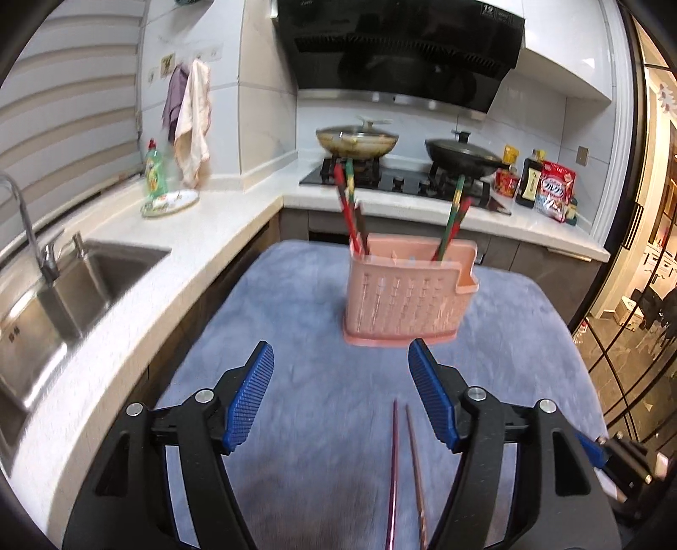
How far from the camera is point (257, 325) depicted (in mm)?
392

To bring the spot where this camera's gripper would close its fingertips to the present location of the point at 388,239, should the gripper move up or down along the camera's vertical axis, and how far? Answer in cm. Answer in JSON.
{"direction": "up", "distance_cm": 8.3}

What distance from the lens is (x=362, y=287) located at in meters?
0.32

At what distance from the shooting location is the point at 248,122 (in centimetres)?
70.5

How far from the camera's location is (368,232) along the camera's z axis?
0.80 meters

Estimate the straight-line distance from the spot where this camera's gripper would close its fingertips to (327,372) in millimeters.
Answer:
224

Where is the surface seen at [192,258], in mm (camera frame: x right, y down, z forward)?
(-280, -31, 439)

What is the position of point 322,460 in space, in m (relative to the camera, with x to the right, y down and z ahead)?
(-0.019, 0.204, 0.231)

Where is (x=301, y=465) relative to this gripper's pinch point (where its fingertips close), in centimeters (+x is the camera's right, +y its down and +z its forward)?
(-4.0, 17.2, 9.3)

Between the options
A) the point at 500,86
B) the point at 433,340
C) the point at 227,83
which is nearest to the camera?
the point at 433,340

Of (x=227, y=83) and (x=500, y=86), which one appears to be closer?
(x=227, y=83)

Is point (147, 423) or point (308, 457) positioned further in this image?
point (308, 457)

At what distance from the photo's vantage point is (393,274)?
306 mm

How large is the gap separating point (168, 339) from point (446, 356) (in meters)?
0.44

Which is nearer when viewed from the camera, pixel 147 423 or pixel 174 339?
pixel 147 423

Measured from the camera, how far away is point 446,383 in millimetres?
83

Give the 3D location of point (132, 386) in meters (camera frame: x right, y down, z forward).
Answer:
(-0.279, 0.152, 0.242)

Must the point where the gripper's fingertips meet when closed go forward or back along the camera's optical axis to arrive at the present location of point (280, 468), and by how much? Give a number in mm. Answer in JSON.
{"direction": "forward", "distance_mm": 87}

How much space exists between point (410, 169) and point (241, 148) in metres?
0.79

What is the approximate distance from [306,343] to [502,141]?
1347mm

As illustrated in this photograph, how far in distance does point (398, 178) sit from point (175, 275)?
2.411 ft

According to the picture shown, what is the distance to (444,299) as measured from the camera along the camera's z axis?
0.34 m

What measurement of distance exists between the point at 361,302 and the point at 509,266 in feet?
2.40

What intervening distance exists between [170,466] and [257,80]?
39.68 inches

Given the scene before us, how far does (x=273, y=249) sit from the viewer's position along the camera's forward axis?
0.59 metres

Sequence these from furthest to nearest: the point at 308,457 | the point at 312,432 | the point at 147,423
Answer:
1. the point at 312,432
2. the point at 308,457
3. the point at 147,423

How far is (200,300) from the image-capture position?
43.0 cm
